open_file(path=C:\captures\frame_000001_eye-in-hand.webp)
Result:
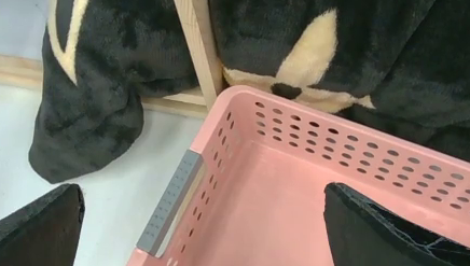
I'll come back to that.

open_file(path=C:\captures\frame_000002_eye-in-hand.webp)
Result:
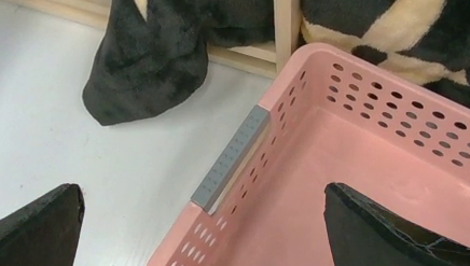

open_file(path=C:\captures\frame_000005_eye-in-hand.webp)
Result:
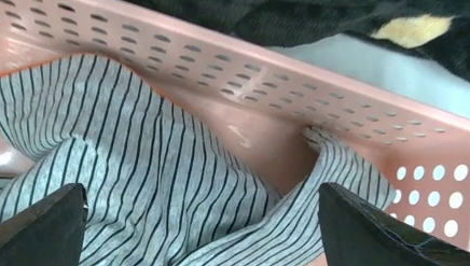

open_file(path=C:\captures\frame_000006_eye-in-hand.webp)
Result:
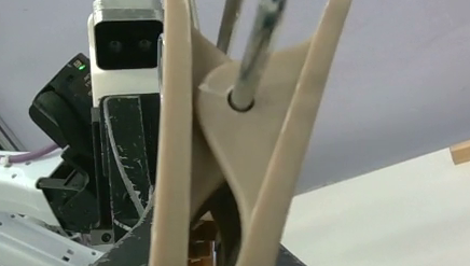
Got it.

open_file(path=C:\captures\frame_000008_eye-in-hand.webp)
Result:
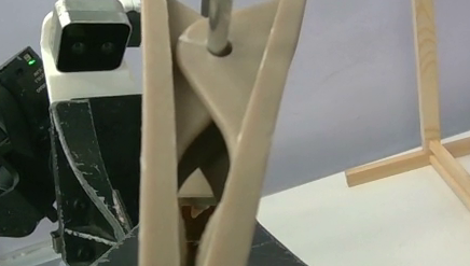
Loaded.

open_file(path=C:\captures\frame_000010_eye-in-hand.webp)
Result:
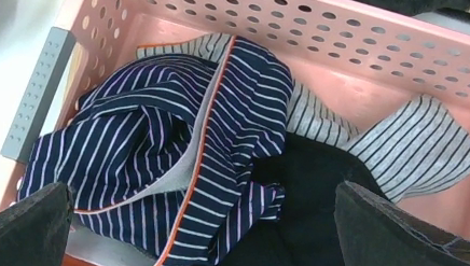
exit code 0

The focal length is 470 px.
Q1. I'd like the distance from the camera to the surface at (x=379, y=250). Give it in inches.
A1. Approximately 4.5 in

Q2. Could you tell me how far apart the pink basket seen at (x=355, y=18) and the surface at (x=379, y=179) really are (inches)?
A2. Approximately 3.7 in

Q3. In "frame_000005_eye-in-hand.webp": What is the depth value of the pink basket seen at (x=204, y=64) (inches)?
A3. Approximately 9.1 in

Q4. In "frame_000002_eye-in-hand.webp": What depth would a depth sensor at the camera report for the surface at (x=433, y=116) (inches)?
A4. Approximately 12.7 in

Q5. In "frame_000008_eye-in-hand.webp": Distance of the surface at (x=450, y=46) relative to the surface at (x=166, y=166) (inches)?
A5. Approximately 31.9 in

